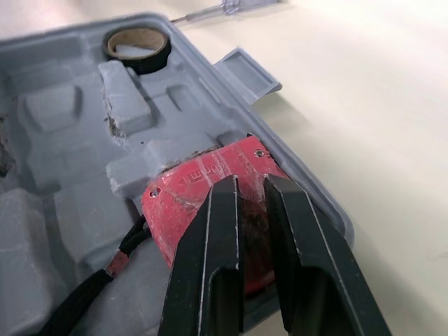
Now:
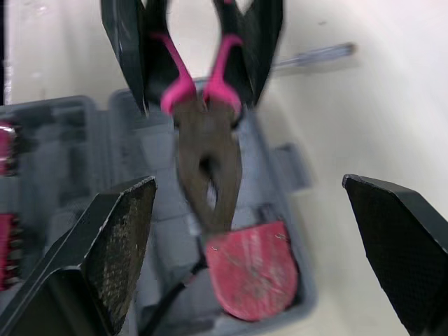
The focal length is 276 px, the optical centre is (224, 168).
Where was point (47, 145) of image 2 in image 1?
out of view
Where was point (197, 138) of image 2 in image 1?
moved
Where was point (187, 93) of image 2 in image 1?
moved
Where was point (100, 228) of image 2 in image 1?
on the gripper
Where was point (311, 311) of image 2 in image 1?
[350, 243]
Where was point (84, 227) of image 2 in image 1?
on the gripper
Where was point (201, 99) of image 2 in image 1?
moved
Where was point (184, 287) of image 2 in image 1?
[105, 273]
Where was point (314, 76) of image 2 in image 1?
[248, 12]
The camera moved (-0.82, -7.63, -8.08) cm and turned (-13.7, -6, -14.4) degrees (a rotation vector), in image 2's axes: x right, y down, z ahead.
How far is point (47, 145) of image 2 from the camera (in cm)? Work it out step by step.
Same point in image 1: out of view, so can't triangulate
Depth by eye ≈ 21.3 cm
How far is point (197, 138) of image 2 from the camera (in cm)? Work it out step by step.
Same point in image 1: it moved, so can't triangulate
Depth by eye ≈ 11.3 cm
